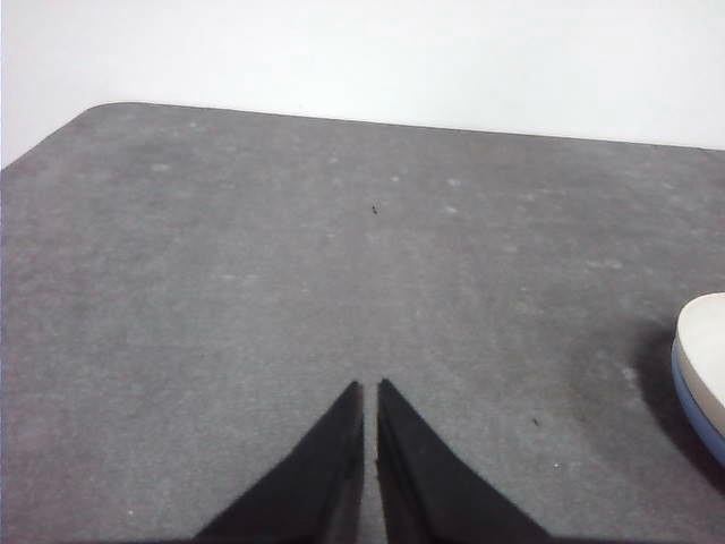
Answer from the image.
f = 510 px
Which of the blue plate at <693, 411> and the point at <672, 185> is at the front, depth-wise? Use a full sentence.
Measured from the camera, the closer of the blue plate at <693, 411> and the point at <672, 185> is the blue plate at <693, 411>.
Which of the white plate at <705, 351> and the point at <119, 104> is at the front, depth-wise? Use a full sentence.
Measured from the camera, the closer of the white plate at <705, 351> and the point at <119, 104> is the white plate at <705, 351>.
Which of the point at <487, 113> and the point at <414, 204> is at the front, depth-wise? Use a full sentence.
Measured from the camera, the closer of the point at <487, 113> and the point at <414, 204> is the point at <414, 204>.
